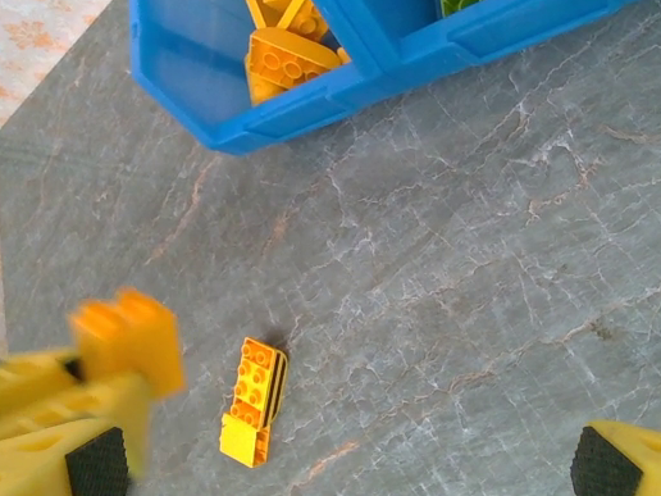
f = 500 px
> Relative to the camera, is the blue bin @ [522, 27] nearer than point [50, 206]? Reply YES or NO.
YES
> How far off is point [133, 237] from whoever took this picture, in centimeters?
52.2 cm.
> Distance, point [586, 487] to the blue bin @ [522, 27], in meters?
approx 0.223 m
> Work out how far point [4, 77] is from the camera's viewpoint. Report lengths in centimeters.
Close to 69.2 cm.
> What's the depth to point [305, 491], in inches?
14.3 in from the camera.
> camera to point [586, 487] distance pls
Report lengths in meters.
0.087 m from the camera.
